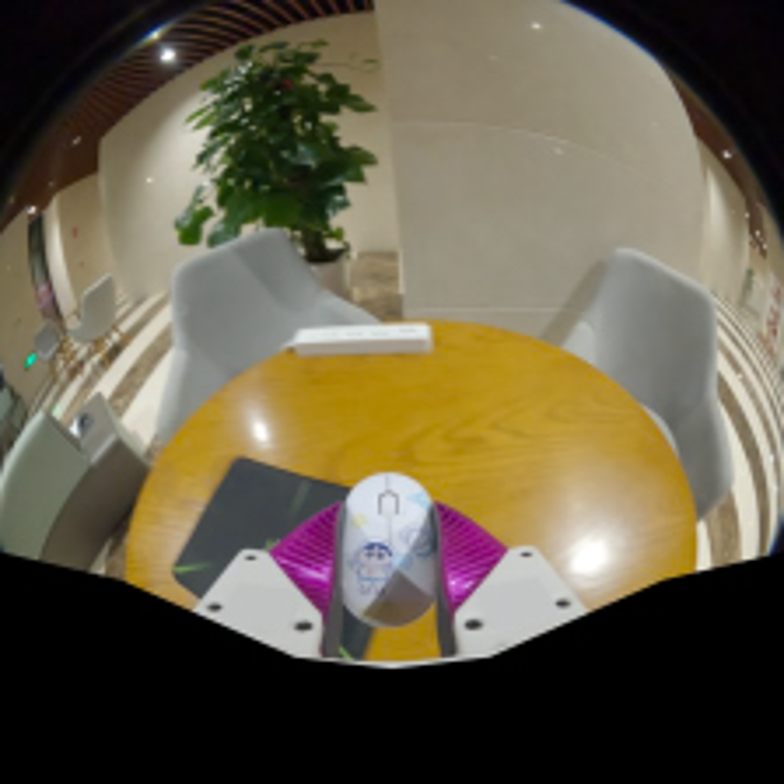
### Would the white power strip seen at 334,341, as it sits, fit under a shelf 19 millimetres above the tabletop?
no

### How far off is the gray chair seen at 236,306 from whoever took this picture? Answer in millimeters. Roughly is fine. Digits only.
961

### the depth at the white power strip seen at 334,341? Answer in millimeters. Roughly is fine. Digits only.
527

